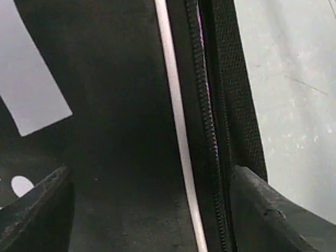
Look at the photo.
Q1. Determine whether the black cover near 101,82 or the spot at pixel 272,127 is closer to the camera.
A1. The black cover near 101,82

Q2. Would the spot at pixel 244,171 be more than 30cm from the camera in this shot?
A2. No

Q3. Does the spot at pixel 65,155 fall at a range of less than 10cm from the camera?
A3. No

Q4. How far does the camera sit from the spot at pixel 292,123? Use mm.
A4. About 233mm

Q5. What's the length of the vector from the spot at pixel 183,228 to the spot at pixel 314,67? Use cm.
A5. About 12.0cm

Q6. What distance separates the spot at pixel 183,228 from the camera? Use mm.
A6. About 166mm

